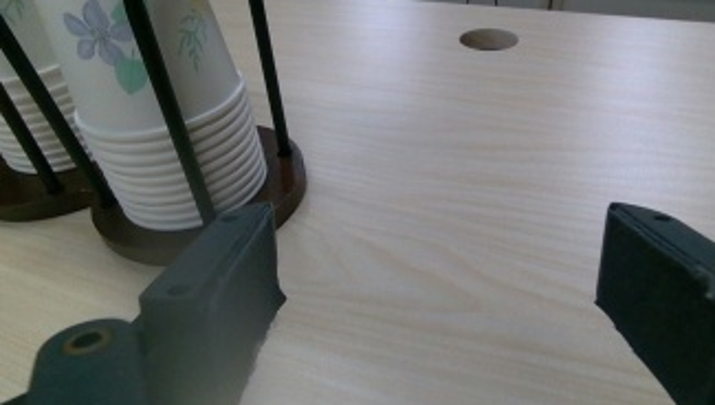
How far does the spot at x=174, y=14 sit from the spot at x=78, y=91, in cm?
Answer:
4.9
In this picture, how far from the camera is the spot at x=174, y=14, in cm?
Answer:
18.1
Which one's nearer, the spot at x=480, y=313 or the spot at x=317, y=146?
Answer:
spot at x=480, y=313
Is the spot at x=7, y=274 at less than 33 centimetres from the camera?
Answer:
Yes.
Checking: how far is the spot at x=667, y=126 from my camera right now, in cm?
Answer:
27.3
Not the pixel distance, the real one: how far is the spot at x=667, y=126 from the spot at x=317, y=146, in cm?
Answer:
21.2
camera distance: the spot at x=278, y=192 less than the spot at x=78, y=91?
Answer:
No.
How distant is the spot at x=278, y=192 from the spot at x=480, y=313, in cm?
Answer:
11.5
